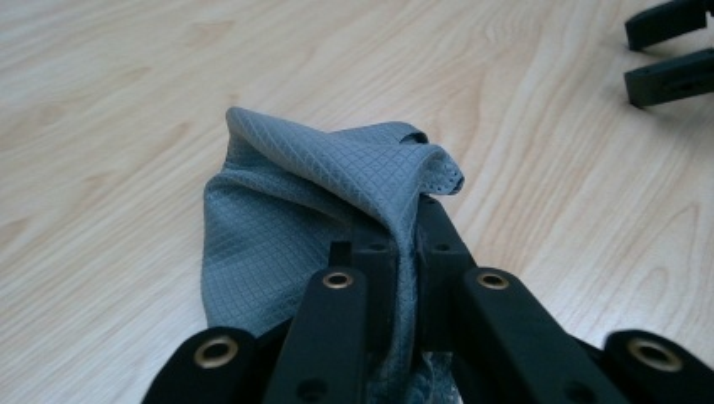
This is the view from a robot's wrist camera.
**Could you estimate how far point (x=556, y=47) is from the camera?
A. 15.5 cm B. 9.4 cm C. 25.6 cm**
C.

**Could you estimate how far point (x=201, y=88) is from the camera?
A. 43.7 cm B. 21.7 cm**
B.

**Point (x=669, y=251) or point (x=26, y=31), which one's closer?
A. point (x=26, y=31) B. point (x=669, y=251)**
B.

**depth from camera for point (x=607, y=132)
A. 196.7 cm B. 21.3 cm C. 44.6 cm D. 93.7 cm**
B.

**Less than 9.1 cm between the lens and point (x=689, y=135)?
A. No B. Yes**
A.

